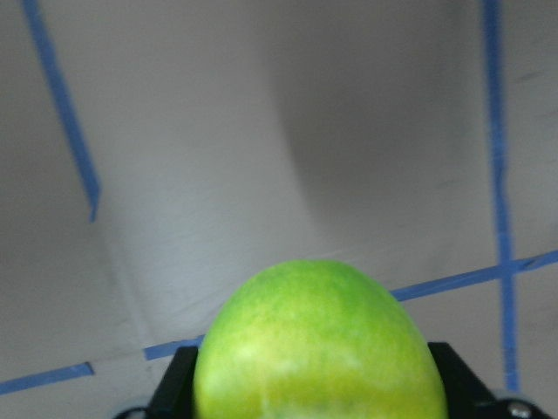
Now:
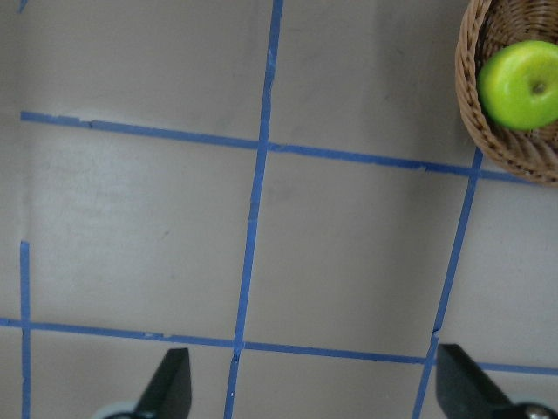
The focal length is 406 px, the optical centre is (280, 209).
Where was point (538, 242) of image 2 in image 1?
out of view
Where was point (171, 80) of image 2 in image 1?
[344, 230]
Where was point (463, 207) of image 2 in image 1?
out of view
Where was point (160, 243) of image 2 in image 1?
out of view
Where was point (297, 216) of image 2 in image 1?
out of view
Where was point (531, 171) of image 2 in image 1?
out of view
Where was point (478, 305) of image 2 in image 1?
out of view
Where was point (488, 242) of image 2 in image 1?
out of view
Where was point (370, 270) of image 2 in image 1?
out of view
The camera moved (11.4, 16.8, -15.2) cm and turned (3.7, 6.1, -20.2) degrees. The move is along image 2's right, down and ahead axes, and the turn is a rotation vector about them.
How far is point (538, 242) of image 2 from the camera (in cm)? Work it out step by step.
Same point in image 1: out of view, so can't triangulate
Depth by eye ≈ 47.2 cm
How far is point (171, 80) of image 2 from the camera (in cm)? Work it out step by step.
Same point in image 1: (344, 230)
Lens distortion: small
Without the rotation = (344, 230) rotated by (-3.7, -6.1, 20.2) degrees = (286, 269)
Parallax in y = 269 - 80 = 189 px
Pixels from centre = 269 - 209 = 60 px
Depth = (focal length × move down - pixels from centre × move ahead) / parallax = (406 × 16.8 - 60 × (-15.2)) / 189 = (6820.8 - (-912)) / 189 = 7732.8 / 189 = 40.9 cm
